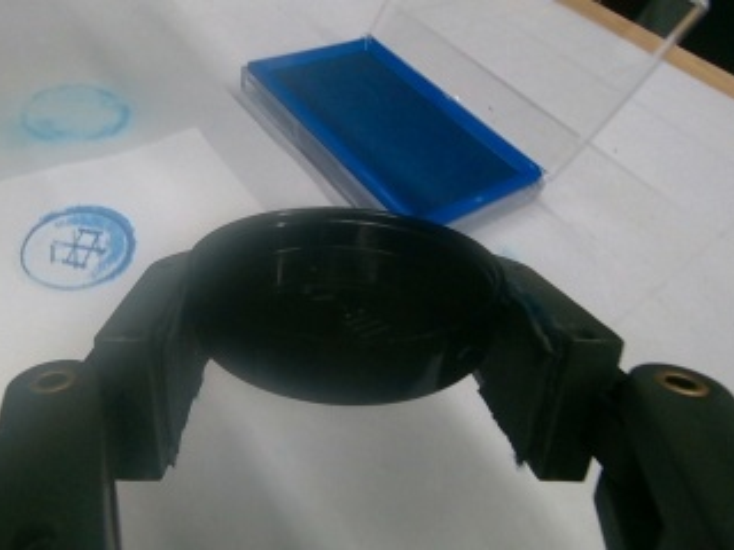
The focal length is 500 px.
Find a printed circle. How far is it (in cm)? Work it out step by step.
Location: (79, 246)
Endpoints: (21, 248), (134, 248)
Size in the image = 134 - 21 = 113 px
Physical size ≈ 4.1 cm
Depth = focal length · physical size / size in the image = 500 · 4.1 / 113 = 18.1 cm
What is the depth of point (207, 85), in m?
0.27
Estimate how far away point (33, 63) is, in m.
0.26
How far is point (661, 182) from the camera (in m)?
0.27
